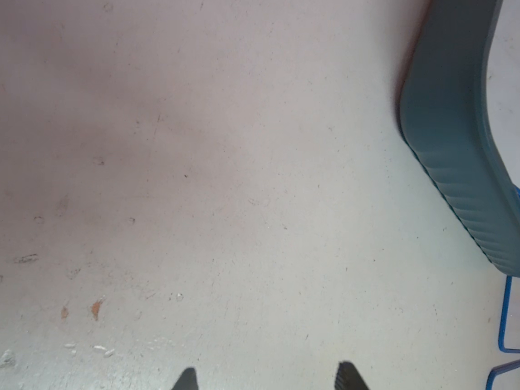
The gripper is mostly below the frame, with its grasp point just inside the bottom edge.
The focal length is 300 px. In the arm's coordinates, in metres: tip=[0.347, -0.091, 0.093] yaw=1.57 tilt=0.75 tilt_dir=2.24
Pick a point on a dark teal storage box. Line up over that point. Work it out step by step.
Dark teal storage box: pixel (446, 111)
Where the gripper would land: (167, 316)
Gap right in the picture: about 0.189 m
Gap up in the picture: about 0.117 m
Picture right, in the arm's axes = (cos(yaw), sin(yaw)) = (cos(1.57), sin(1.57)) = (0.001, 1.000)
Picture up, in the arm's axes = (-sin(yaw), cos(yaw)) = (-1.000, 0.001)
Move = gap right * picture right + gap up * picture up = 0.189 * (0.001, 1.000) + 0.117 * (-1.000, 0.001) = (-0.117, 0.189) m
Target = tip + move = (0.347, -0.091) + (-0.117, 0.189) = (0.230, 0.098) m
Length of the move = sqrt((-0.117)^2 + 0.189^2) = 0.222 m
Lined up to begin with (within 0.02 m)? 0.222 >= 0.02, so no
